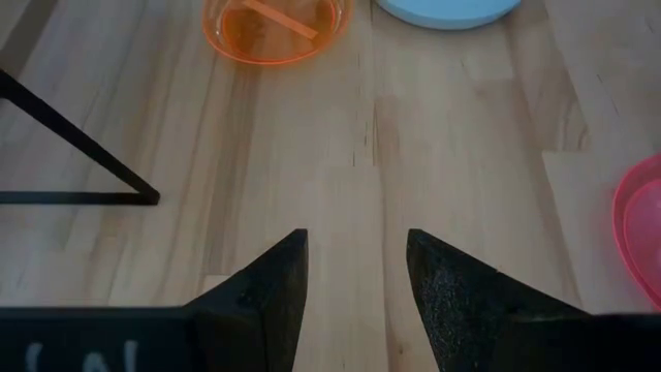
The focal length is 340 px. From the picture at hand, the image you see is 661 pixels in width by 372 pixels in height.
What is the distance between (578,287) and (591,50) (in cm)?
24.1

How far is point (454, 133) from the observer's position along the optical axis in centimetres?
29.6

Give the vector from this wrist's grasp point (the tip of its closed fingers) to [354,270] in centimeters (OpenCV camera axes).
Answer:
(0.6, 4.1, 14.2)

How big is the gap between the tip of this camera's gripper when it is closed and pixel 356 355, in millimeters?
151

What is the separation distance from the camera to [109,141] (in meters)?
0.307

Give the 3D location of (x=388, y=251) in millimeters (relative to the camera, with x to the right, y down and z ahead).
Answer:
(43, 47, 256)

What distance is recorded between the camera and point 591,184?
27.2 cm

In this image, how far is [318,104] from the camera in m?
0.313

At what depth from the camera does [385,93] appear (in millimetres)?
316

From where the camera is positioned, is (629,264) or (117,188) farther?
(117,188)

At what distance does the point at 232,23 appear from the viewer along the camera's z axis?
361 mm

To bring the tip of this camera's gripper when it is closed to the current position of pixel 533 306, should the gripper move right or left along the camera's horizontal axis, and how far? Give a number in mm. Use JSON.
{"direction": "right", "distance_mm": 26}

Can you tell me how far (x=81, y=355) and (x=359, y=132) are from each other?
0.278 m

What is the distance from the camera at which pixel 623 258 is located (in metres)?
0.240

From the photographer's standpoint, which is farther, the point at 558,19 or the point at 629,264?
the point at 558,19

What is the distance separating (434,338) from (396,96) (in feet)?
0.863

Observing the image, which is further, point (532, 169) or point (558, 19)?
point (558, 19)

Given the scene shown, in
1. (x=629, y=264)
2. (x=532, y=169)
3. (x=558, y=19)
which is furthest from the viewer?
(x=558, y=19)

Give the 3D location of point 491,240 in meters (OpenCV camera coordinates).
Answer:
(0.122, 0.039, 0.257)

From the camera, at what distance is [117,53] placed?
0.351 meters

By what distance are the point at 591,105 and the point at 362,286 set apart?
0.874 feet

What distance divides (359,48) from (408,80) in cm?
6.3

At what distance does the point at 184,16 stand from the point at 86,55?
110 mm

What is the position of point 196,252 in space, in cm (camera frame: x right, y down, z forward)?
(-10.6, 4.9, 26.0)

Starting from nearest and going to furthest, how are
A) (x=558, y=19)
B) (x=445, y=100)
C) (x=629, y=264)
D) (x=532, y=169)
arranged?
(x=629, y=264), (x=532, y=169), (x=445, y=100), (x=558, y=19)

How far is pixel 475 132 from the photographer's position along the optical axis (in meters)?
0.295

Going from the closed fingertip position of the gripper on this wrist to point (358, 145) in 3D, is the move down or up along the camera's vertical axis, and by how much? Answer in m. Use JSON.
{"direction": "up", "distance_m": 0.058}
